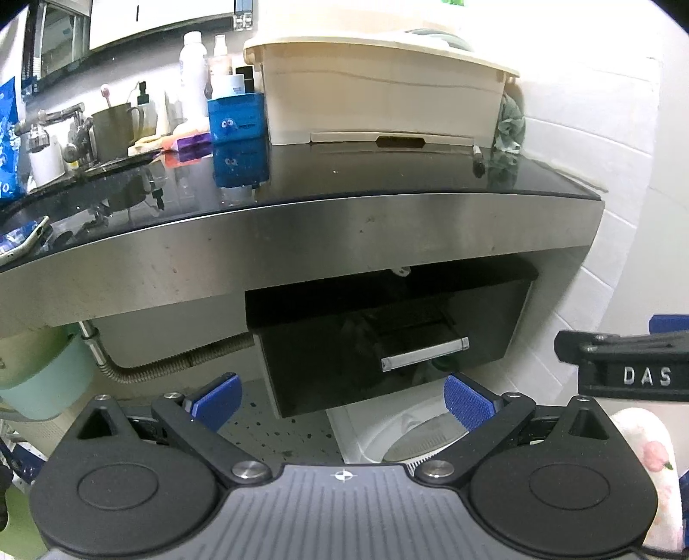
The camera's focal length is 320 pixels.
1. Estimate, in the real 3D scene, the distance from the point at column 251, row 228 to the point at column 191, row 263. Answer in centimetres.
5.5 cm
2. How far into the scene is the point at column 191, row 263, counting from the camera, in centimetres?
22.5 cm
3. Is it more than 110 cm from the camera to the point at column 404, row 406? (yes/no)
no
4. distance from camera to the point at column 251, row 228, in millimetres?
224 mm
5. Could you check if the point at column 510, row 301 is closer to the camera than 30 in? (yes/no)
yes
